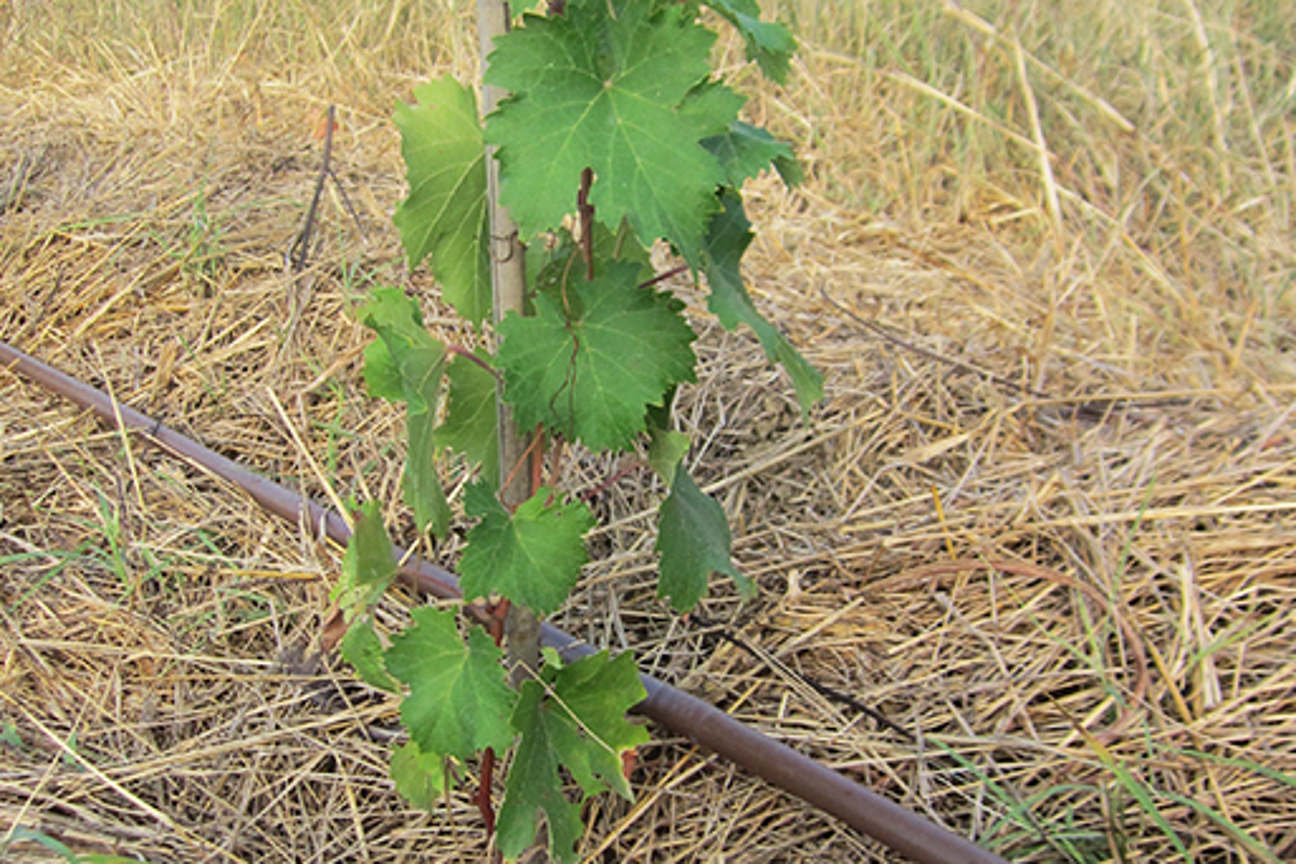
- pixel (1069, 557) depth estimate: 96.4 cm
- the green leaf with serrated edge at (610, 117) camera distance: 68.6 cm
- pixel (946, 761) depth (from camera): 87.8 cm
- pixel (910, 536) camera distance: 98.8 cm
